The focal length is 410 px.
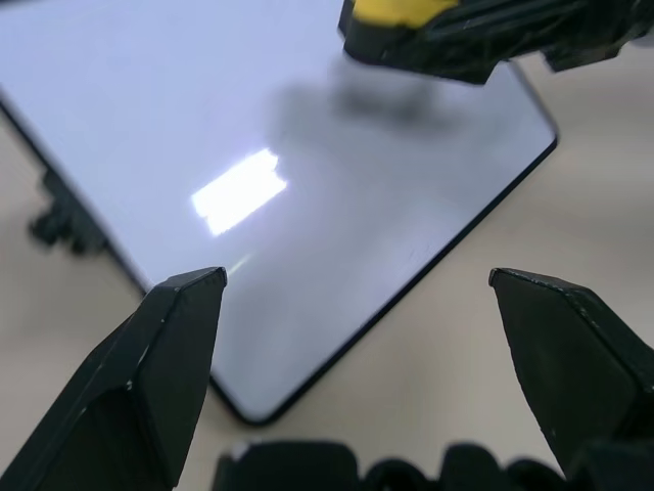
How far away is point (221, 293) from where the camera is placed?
0.10 metres

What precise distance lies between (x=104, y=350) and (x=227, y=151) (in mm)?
135

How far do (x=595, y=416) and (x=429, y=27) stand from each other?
135 millimetres

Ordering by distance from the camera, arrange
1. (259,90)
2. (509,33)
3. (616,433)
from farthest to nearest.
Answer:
1. (259,90)
2. (509,33)
3. (616,433)

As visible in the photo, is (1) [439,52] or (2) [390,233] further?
(2) [390,233]

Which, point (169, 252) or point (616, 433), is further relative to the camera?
point (169, 252)

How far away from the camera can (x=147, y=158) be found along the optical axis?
0.556 ft

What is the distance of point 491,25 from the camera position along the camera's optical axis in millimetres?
141

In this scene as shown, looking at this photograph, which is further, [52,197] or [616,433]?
[52,197]

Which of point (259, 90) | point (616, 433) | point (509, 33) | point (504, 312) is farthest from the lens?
point (259, 90)

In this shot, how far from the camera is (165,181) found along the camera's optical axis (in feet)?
0.56

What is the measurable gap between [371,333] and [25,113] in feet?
0.56

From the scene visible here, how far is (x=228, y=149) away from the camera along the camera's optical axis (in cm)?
18.5

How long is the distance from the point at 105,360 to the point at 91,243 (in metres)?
0.11

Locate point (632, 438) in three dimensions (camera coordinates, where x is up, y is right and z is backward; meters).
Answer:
(-0.029, 0.047, -0.061)

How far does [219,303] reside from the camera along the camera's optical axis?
0.10 metres

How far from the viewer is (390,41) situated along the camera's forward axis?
151mm

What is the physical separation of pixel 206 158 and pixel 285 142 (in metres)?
0.04

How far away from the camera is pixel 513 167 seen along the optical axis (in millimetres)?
262

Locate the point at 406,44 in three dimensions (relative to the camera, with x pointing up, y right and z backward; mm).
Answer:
(76, 29, -150)

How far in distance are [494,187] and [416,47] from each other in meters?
0.13

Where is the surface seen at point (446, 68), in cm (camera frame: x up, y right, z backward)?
(6.9, 4.6, -15.4)

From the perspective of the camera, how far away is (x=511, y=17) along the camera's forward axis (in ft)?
0.46
